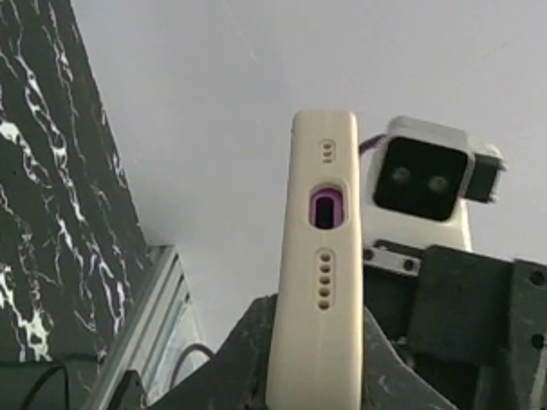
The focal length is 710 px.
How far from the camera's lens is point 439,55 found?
730mm

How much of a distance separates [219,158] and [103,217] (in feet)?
0.576

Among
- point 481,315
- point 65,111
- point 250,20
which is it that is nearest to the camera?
point 481,315

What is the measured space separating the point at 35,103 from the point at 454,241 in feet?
1.275

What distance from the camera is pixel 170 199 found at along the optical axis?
0.854m

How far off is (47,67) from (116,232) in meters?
0.181

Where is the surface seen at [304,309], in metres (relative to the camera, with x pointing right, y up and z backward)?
(0.005, -0.015, -0.101)

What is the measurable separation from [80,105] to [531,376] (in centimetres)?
52.2

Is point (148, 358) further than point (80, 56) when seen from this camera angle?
Yes

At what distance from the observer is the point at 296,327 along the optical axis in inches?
3.90

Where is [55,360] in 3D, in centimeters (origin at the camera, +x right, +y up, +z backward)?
(-17.4, -12.5, -57.3)

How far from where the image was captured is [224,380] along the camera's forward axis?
97 mm

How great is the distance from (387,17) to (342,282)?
2.153 feet

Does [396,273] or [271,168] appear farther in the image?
[271,168]

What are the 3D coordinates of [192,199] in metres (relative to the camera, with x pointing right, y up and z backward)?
(-0.096, 0.006, -0.851)

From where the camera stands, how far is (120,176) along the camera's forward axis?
74.5 centimetres

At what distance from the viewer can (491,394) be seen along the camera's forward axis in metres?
0.273

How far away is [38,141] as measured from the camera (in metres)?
0.591

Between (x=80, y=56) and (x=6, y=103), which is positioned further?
(x=80, y=56)

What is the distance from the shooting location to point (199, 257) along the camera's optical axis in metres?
0.893

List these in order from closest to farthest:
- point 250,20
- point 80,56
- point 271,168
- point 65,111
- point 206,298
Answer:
point 65,111, point 80,56, point 250,20, point 271,168, point 206,298

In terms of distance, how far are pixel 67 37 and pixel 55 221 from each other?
0.594ft

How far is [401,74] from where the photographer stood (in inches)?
29.38
